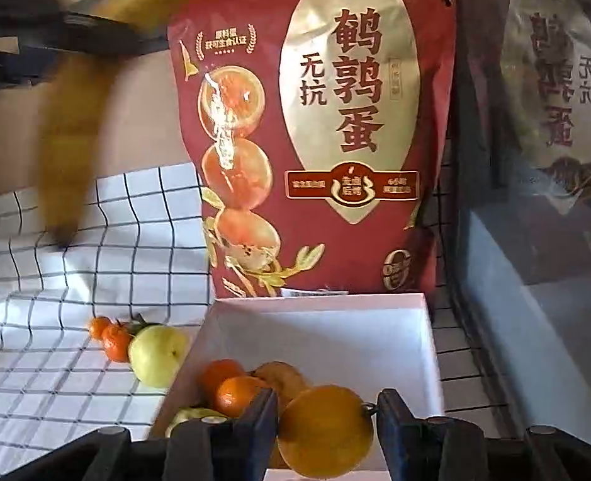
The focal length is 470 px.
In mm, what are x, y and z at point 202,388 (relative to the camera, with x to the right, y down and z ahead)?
(-77, 119, 362)

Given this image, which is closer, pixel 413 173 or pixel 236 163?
pixel 413 173

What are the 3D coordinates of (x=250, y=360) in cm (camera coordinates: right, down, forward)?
(-4.4, 11.4, 43.5)

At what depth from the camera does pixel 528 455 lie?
73mm

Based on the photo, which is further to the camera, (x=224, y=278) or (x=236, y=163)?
(x=224, y=278)

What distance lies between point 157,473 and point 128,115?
0.520m

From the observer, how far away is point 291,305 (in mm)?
420

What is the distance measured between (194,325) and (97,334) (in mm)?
118

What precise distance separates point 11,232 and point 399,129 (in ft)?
1.800

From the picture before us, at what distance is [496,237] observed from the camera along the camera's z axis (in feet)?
1.136

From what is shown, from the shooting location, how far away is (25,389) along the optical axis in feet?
1.448

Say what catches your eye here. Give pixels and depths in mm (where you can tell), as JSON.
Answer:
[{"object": "banana", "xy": [72, 140]}, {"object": "white box", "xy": [320, 326], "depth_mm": 419}, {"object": "green pear", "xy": [157, 358], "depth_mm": 399}]

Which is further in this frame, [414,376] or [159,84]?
[159,84]

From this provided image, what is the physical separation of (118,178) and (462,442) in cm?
55.4

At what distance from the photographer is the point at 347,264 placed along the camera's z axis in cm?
43.1

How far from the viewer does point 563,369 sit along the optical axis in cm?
21.6

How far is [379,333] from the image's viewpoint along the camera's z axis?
0.411 metres

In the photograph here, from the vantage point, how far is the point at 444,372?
0.396 meters
